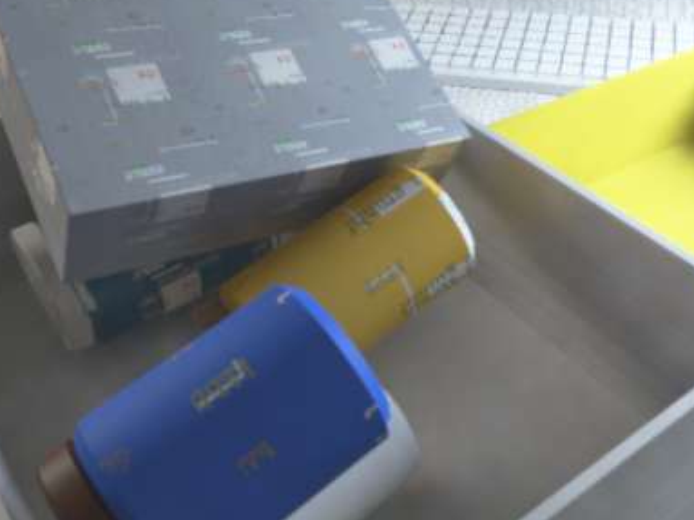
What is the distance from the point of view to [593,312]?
1.483 ft

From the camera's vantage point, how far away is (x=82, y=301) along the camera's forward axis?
483 millimetres

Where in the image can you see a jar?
(214,448)

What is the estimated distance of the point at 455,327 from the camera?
51.8 cm

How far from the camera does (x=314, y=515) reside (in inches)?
14.39

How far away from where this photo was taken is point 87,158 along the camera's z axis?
1.201ft

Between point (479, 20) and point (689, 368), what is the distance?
480mm

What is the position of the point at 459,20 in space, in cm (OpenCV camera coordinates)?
(10.7, -22.6, 79.6)

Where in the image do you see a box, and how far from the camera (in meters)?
[196, 82], 0.406 meters

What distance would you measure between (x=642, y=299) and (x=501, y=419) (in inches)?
4.12

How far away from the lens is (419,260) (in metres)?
0.399

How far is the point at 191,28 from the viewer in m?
0.423

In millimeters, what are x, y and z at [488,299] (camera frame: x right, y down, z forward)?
(91, 25, 533)

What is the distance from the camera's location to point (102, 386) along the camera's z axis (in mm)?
508
